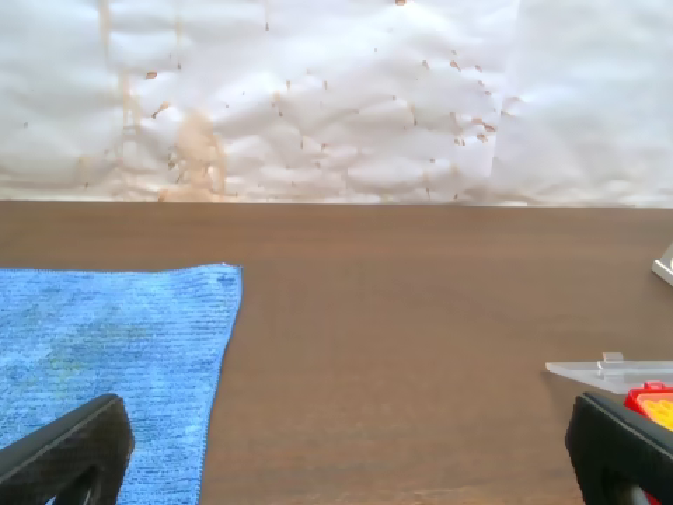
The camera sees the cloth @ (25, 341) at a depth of 0.35 metres.
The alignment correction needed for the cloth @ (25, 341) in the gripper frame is 0.25 metres left and 0.14 metres down.
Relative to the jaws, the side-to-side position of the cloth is 0.25 metres left.
